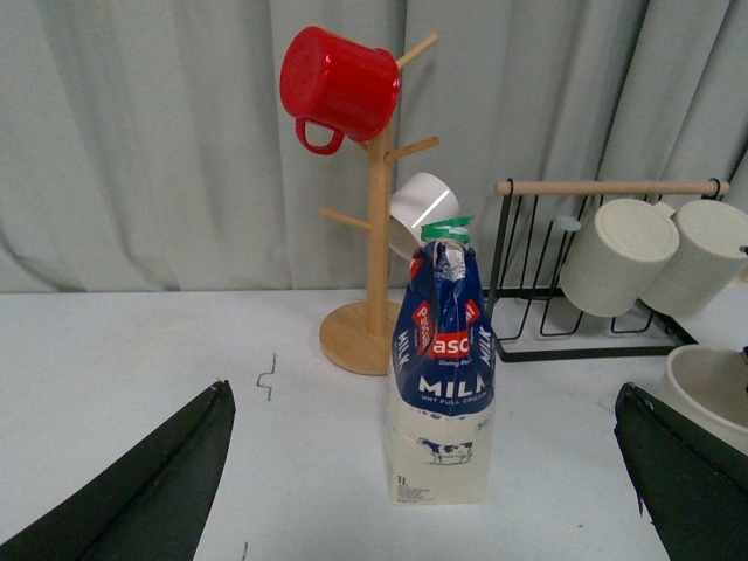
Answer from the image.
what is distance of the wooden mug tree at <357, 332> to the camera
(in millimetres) about 517mm
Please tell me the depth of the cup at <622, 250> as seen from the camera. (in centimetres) about 40.4cm
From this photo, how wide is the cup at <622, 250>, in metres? about 0.074m
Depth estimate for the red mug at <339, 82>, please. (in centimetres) about 33.1cm
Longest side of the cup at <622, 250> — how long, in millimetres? about 119mm
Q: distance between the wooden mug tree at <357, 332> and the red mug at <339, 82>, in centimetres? about 27.0cm
